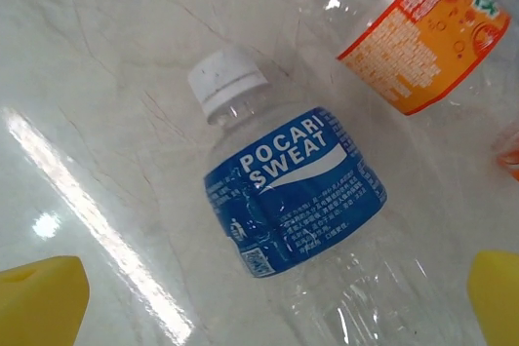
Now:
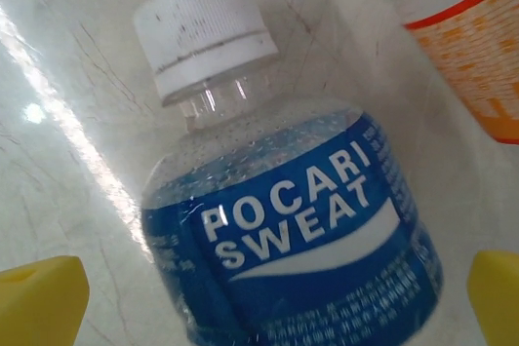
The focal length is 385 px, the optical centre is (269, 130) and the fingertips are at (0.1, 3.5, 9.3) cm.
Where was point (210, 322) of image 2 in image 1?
[251, 224]
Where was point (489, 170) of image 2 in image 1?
[420, 144]
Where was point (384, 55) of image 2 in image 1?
[337, 82]
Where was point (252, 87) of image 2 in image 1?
[256, 101]
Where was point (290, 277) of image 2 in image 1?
[290, 184]
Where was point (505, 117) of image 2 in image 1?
[401, 97]
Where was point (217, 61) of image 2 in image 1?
[236, 88]
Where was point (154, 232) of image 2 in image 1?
[214, 181]
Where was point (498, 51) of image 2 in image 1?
[382, 60]
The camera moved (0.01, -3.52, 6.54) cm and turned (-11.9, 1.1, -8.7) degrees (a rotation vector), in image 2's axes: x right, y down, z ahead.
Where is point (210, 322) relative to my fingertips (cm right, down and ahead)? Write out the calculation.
In image 1: (251, 224)
Lens distortion: small
Corrected for the turn = (251, 224) rotated by (11.9, -1.1, 8.7) degrees = (236, 138)
Disparity in y = 138 − 322 = -184 px
Pixels from centre = 138 − 130 = 8 px
Depth = (focal length × move down − pixels from centre × move ahead) ÷ disparity = (385 × (-3.52) − 8 × 6.54) ÷ (-184) = (-1355.2 − 52.32) ÷ (-184) = -1407.52 ÷ (-184) = 7.6 cm
Right of the camera = (x − centre x) × depth ÷ focal length = (210 − 269) × 7.6 ÷ 385 = -1.2 cm
Down from the camera = (y − centre y) × depth ÷ focal length = (322 − 130) × 7.6 ÷ 385 = 3.8 cm
From the fingertips = (right, down, depth) − fingertips = (-1.2, 3.8, 7.6) − (0.1, 3.5, 9.3) = (-1.3, 0.3, -1.7) cm
Would the fingertips close on that exact spot? yes
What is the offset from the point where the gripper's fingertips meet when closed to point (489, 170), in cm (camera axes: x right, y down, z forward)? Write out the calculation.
In image 1: (420, 144)
Lens distortion: small
Corrected for the turn = (420, 144) rotated by (11.9, -1.1, 8.7) degrees = (415, 86)
Disparity in y = 86 − 170 = -84 px
Pixels from centre = 86 − 130 = -44 px
Depth = (focal length × move down − pixels from centre × move ahead) ÷ disparity = (385 × (-3.52) − (-44) × 6.54) ÷ (-84) = (-1355.2 − (-287.76)) ÷ (-84) = -1067.44 ÷ (-84) = 12.7 cm
Right of the camera = (x − centre x) × depth ÷ focal length = (489 − 269) × 12.7 ÷ 385 = 7.3 cm
Down from the camera = (y − centre y) × depth ÷ focal length = (170 − 130) × 12.7 ÷ 385 = 1.3 cm
From the fingertips = (right, down, depth) − fingertips = (7.3, 1.3, 12.7) − (0.1, 3.5, 9.3) = (7.2, -2.2, 3.4) cm
Would the fingertips close on that exact spot? no
